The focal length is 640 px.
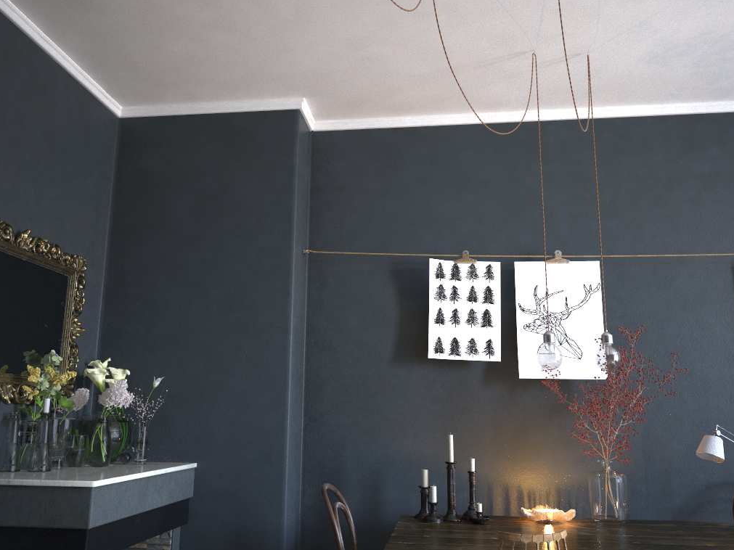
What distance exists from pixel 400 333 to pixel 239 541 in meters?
1.38

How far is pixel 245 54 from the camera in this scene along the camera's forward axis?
10.7ft

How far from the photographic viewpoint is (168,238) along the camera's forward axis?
365 cm

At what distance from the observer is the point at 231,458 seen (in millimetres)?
3334

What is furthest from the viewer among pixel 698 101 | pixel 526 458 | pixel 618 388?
pixel 698 101

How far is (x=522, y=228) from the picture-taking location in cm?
371

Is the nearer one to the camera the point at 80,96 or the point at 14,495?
the point at 14,495

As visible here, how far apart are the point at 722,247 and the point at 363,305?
6.62 ft

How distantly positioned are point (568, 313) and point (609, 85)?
1.26 metres

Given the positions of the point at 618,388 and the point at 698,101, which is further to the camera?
the point at 698,101

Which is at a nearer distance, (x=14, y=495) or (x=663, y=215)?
(x=14, y=495)

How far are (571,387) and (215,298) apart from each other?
2.00 meters

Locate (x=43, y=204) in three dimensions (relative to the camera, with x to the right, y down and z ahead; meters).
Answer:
(-1.56, -0.34, 3.12)

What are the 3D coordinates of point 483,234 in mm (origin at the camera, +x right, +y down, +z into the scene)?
(673, -237, 3731)

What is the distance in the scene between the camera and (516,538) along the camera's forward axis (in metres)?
2.07

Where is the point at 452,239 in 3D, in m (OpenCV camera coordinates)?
(0.50, -0.20, 3.75)

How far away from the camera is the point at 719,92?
141 inches

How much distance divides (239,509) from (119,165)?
2068mm

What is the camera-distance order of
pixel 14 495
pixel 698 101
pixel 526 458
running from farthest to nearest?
pixel 698 101 > pixel 526 458 > pixel 14 495

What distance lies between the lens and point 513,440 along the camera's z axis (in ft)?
11.4

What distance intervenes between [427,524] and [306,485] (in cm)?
84

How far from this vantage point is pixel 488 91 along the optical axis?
3.60 metres

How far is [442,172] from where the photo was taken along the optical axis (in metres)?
3.84
